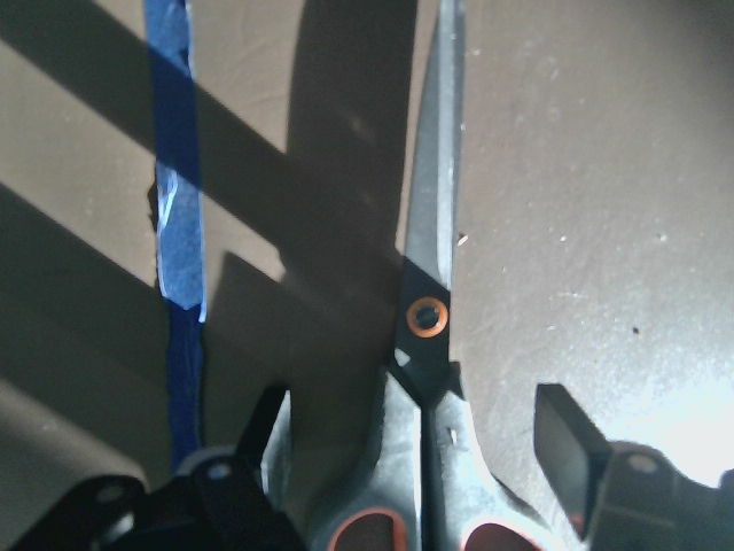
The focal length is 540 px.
(1) I need to know: is the spot at [126, 319] nearer the camera than the spot at [82, 534] is?
Solution: no
(2) Tell me the distance between the camera and the spot at [404, 367].
Solution: The camera is 13.9 cm from the spot at [404, 367].
(3) Tell me the distance between the spot at [688, 95] and the spot at [126, 319].
Solution: Approximately 15.6 cm.
(4) distance the spot at [638, 487] and the spot at [404, 367]
Solution: Best guess: 6.0 cm.
(5) Let me know the depth of the spot at [688, 95].
Solution: It's about 14.0 cm away.
(6) Work out which of the spot at [518, 99] and the spot at [638, 487] is closer to the camera.
Solution: Going with the spot at [638, 487].
(7) what is distance of the spot at [427, 257] to the camera
Solution: Roughly 13.6 cm from the viewpoint.
(8) Tell me the distance between the spot at [427, 257] and the spot at [518, 99].
Solution: Around 4.6 cm, point to point.
